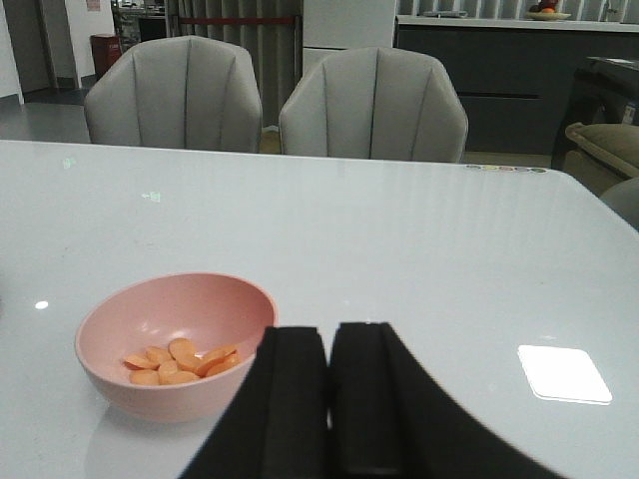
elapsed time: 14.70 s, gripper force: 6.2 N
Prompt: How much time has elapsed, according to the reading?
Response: The elapsed time is 14.70 s.

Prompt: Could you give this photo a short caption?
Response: Snack time at the white table

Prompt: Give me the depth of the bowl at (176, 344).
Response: Maybe 38.6 cm.

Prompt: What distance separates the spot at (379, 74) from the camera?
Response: Close to 130.0 cm.

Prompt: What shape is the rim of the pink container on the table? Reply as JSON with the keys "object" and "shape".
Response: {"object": "pink container", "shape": "round"}

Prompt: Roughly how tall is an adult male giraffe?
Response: An adult male giraffe is usually about 5 to 5.5 metres tall.

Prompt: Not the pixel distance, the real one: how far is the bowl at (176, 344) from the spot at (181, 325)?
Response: Somewhere around 1.6 cm.

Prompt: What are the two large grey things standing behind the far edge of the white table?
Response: Upholstered chairs

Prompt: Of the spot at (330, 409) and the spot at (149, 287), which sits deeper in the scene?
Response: Probably the spot at (149, 287).

